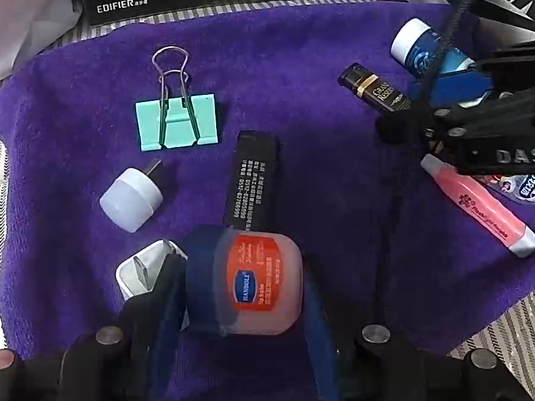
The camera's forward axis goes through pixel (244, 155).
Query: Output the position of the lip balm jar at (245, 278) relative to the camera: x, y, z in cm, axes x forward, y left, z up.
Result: (10.4, -0.1, -3.1)
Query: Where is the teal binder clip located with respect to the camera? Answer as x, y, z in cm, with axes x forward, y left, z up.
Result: (18.8, 3.8, 2.4)
